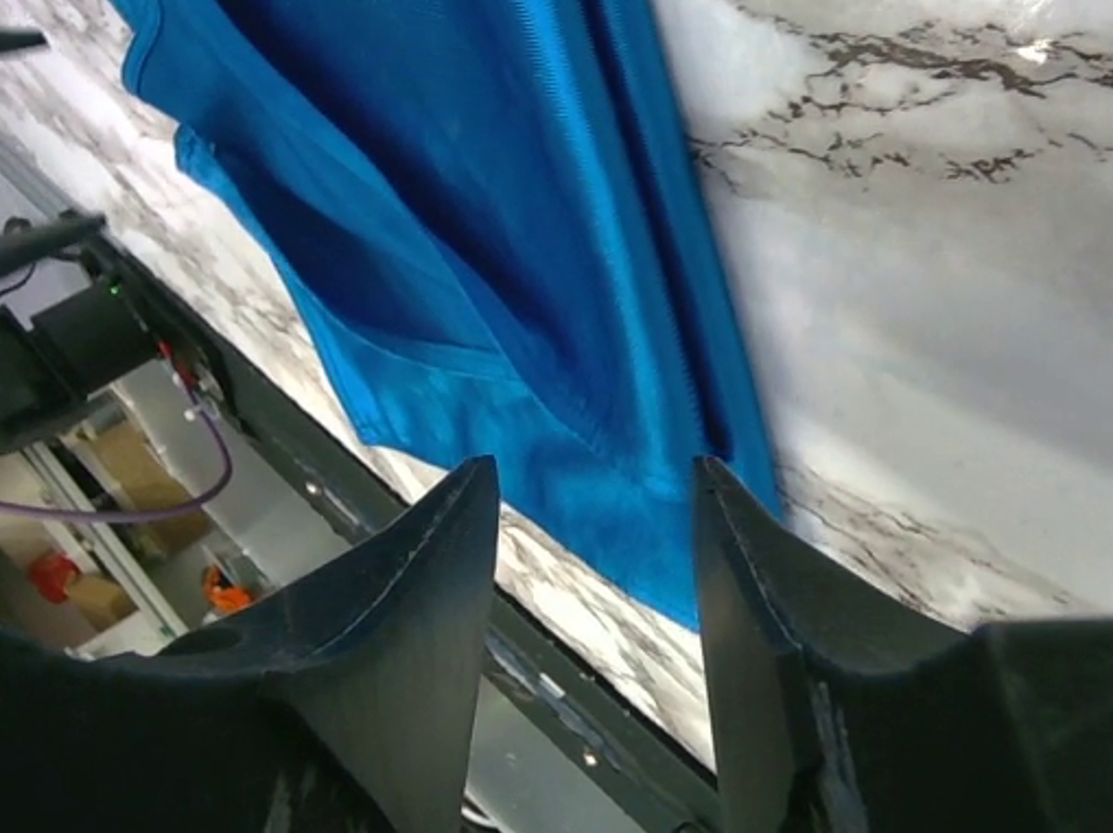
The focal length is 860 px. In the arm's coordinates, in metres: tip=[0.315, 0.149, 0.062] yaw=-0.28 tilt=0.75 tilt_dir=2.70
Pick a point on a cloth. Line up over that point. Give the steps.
Cloth: at (394, 42)
Going straight down, the gripper lands at: (744, 347)
Gap right in the image ≈ -0.103 m
Gap up in the image ≈ 0.034 m
Image right, in the arm's axes = (cos(yaw), sin(yaw)) = (cos(-0.28), sin(-0.28)) = (0.961, -0.276)
Image up, in the arm's axes = (-sin(yaw), cos(yaw)) = (0.276, 0.961)
Move = gap right * image right + gap up * image up = -0.103 * (0.961, -0.276) + 0.034 * (0.276, 0.961) = (-0.090, 0.061) m
Target = tip + move = (0.315, 0.149) + (-0.090, 0.061) = (0.225, 0.210) m
Length of the move = sqrt((-0.090)^2 + 0.061^2) = 0.109 m
Lined up before the move (within 0.02 m)? 0.109 >= 0.02, so no
